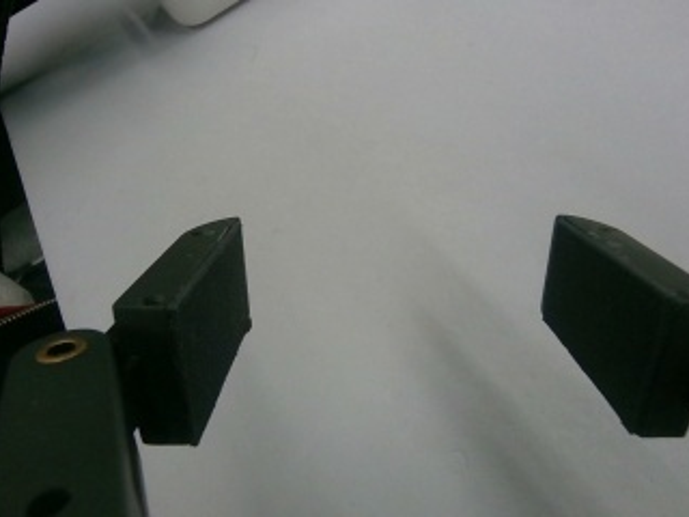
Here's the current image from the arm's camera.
The spot at pixel 619,54 or the spot at pixel 136,154, which one's closer?
spot at pixel 619,54

Camera-to-spot at pixel 153,436 range (millimetres)? Just the number.
78

Pick the farther one: the spot at pixel 194,268 or the spot at pixel 162,483.
spot at pixel 162,483

what's the real distance the spot at pixel 672,274 to the spot at pixel 162,483
I need it in millimetres. Just the number.
167

